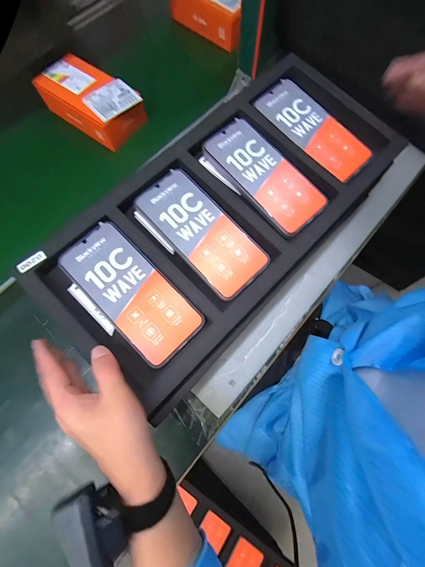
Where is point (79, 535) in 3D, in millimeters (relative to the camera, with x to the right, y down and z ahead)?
(-100, 190, 188)

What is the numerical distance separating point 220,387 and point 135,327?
176 millimetres

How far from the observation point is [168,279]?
0.290m

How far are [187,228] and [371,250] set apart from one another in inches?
36.63

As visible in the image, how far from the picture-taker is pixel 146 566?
19.9 cm

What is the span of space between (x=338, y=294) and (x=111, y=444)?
0.514m

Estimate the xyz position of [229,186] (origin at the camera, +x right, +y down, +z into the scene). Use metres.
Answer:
(0.023, -0.133, 0.342)

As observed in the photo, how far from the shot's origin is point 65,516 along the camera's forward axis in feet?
0.626

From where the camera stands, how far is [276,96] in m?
0.367

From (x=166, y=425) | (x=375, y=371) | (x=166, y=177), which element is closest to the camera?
(x=375, y=371)

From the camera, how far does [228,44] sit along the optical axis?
1.905 ft

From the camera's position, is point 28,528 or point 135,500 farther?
point 28,528

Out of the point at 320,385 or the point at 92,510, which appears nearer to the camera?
the point at 92,510

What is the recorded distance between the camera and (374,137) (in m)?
0.349

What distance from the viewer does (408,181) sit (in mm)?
565

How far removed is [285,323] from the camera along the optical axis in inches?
15.93

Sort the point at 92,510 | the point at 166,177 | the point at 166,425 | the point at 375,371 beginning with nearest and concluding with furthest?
the point at 92,510, the point at 375,371, the point at 166,177, the point at 166,425

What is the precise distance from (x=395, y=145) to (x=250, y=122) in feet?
0.651

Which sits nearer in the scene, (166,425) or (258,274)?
(258,274)

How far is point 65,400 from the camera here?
8.56 inches

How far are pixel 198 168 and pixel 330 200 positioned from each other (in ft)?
0.581

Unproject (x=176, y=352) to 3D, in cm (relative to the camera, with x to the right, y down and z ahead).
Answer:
(-4.0, 7.6, 27.7)

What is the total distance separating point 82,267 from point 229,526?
2.742 ft
